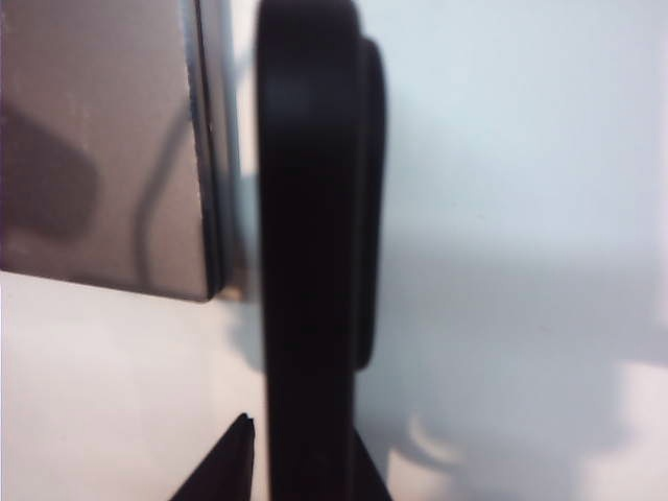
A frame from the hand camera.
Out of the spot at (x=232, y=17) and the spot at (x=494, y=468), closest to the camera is the spot at (x=232, y=17).
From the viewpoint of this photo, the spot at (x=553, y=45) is 10 centimeters away.
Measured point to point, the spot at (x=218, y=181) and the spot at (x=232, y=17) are 4 centimeters apart.
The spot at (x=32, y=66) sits 12 centimeters from the camera.
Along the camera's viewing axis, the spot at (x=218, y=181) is 12 centimeters out.
